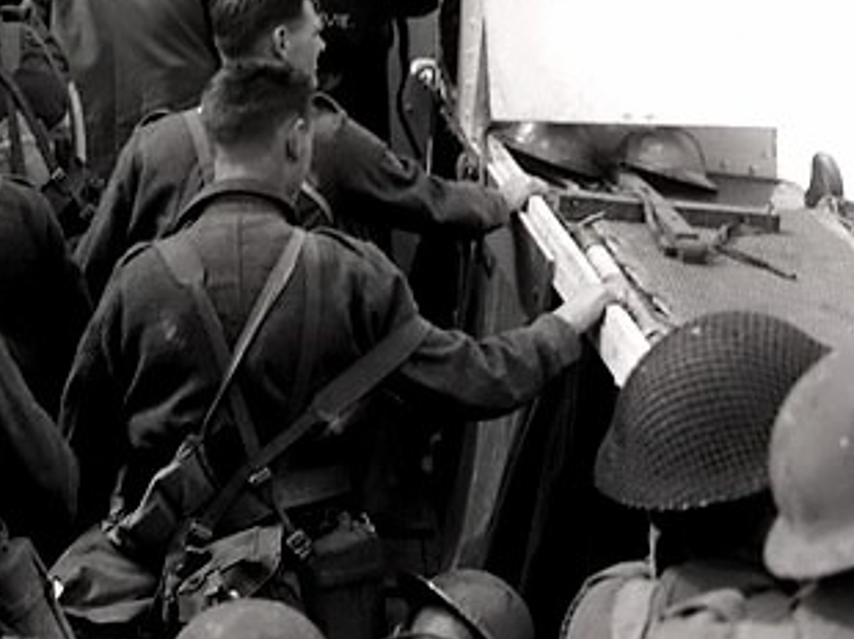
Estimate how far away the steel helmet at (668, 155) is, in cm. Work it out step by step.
Opposite edges: (620, 163), (716, 183)
Actual span ≈ 24.9 cm
Apparent span = √((716 - 620)² + (183 - 163)²) = 98 px
Focal length ≈ 1850 px
Distance from the camera = focal length × actual span / apparent span = 1850 × 24.9 / 98 = 470.1 cm
